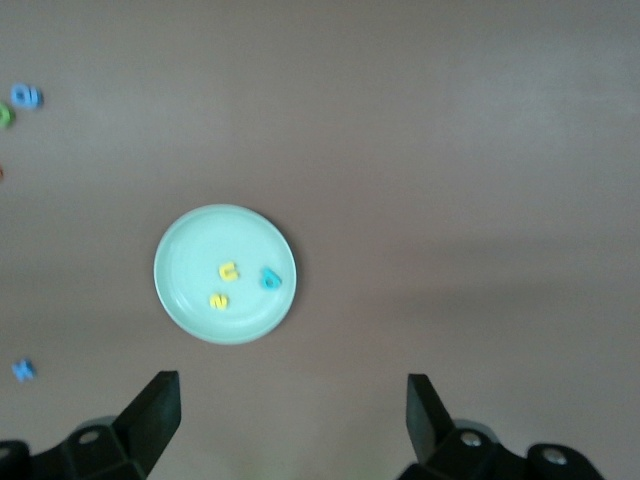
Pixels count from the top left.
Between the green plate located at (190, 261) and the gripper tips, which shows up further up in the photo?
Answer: the green plate located at (190, 261)
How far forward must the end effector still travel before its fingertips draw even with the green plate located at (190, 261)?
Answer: 15.6 in
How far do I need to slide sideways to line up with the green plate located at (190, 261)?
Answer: left 6.9 in
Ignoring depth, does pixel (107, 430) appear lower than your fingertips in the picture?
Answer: yes
